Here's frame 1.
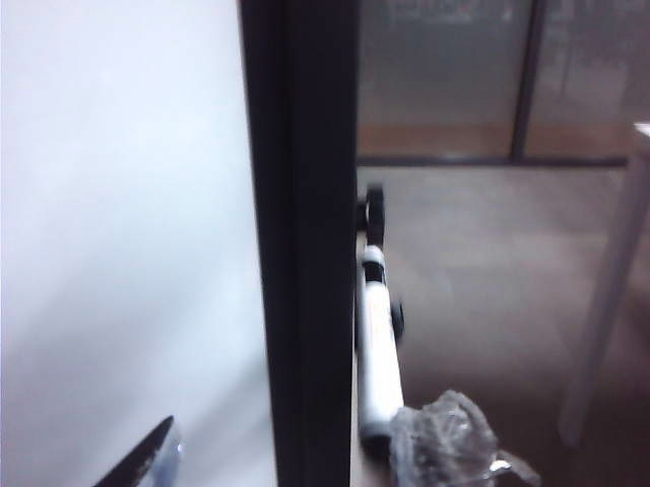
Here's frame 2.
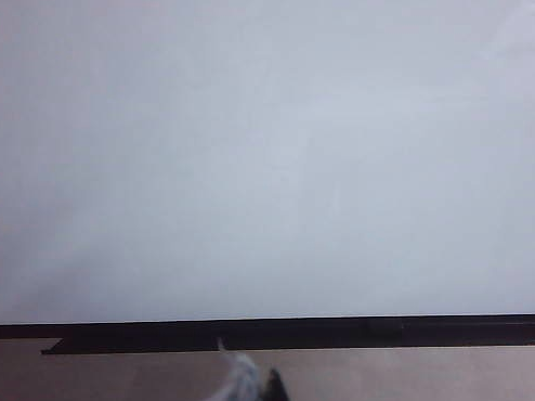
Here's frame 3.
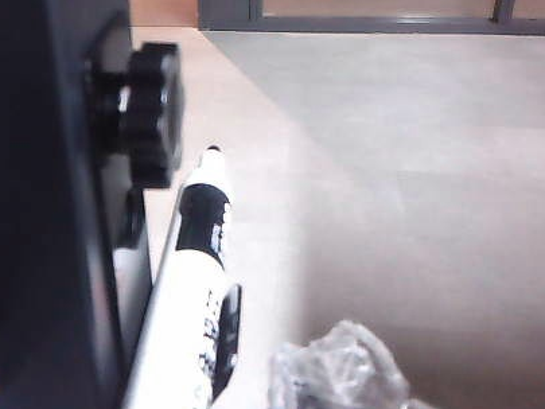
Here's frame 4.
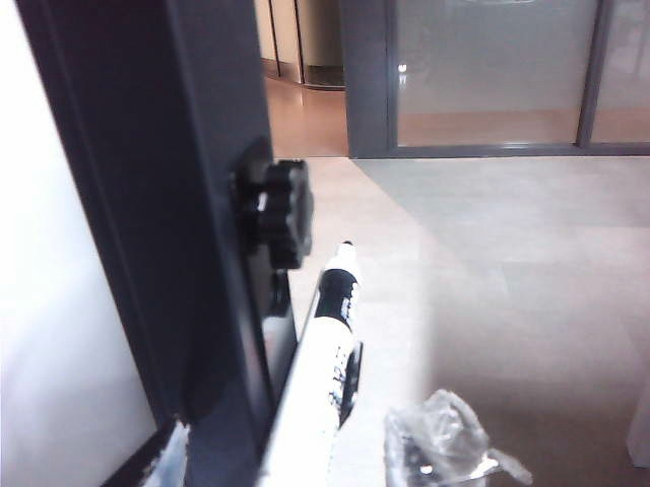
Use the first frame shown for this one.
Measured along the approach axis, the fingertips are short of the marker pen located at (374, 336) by seven centimetres.
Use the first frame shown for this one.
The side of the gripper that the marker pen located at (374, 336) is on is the right.
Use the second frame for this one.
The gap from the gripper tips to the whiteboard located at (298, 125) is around thirty-two centimetres.
